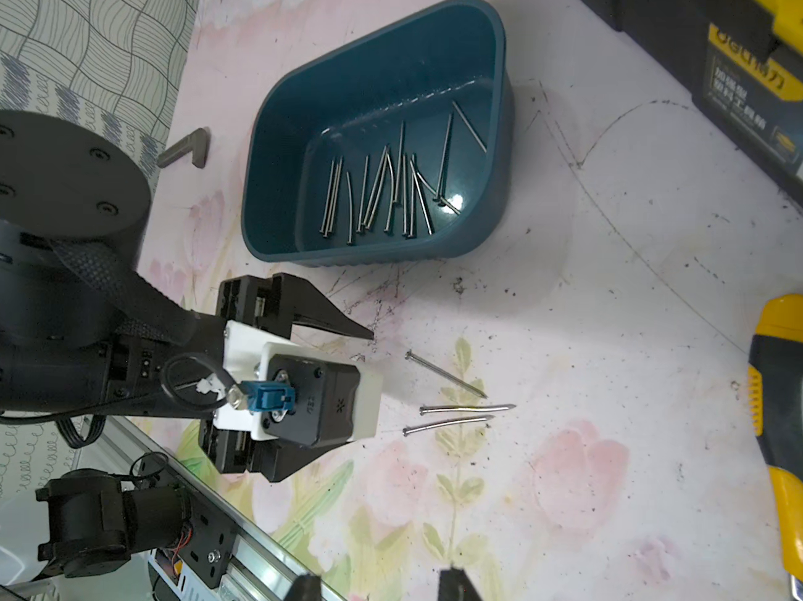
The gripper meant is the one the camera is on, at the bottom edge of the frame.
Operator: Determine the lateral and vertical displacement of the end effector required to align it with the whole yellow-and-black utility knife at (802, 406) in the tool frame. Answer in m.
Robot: Move the gripper 0.205 m to the right and 0.021 m down.
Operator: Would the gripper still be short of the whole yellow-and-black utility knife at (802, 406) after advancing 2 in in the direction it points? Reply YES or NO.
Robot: YES
